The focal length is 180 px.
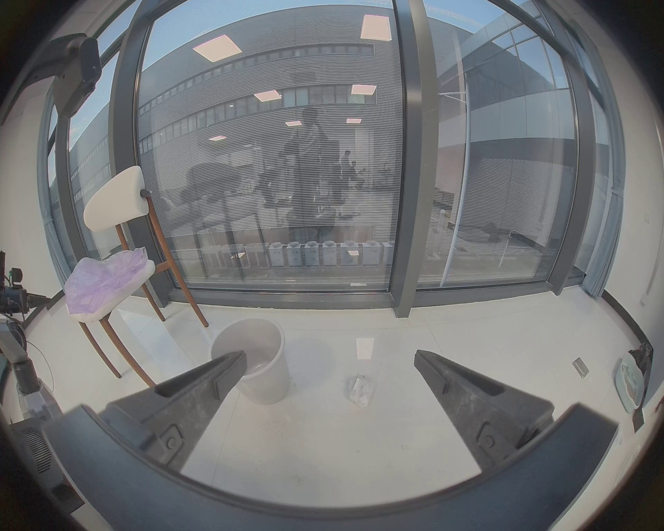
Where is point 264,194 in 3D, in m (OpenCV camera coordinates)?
(-0.284, -0.311, 0.695)

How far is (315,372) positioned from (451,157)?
39.84 inches

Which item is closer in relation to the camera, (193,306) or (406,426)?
(406,426)

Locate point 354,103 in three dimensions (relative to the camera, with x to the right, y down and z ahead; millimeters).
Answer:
(89, -625, 524)

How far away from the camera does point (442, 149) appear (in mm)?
580

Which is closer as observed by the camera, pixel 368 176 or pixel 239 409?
pixel 239 409

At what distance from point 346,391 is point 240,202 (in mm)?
847

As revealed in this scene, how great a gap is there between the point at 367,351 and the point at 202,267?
93.3 centimetres

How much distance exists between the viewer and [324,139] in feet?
1.967

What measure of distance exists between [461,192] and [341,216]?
1.863ft

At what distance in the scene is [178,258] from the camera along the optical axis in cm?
83.7

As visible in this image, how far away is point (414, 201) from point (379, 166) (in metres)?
0.211

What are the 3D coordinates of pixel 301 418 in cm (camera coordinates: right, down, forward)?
(-9.1, 45.8, 44.2)

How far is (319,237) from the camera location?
77.3 centimetres

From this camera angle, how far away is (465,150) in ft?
1.856

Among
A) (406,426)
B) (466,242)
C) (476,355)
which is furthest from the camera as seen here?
(466,242)

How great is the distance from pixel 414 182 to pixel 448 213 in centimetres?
29.5

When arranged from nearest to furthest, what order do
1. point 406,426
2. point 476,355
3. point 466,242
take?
point 406,426 < point 476,355 < point 466,242

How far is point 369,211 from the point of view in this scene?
720mm

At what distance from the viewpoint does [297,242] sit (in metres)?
0.786

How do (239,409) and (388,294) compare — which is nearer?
(239,409)

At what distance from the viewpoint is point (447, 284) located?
2.900ft

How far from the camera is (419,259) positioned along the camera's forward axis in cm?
66.0
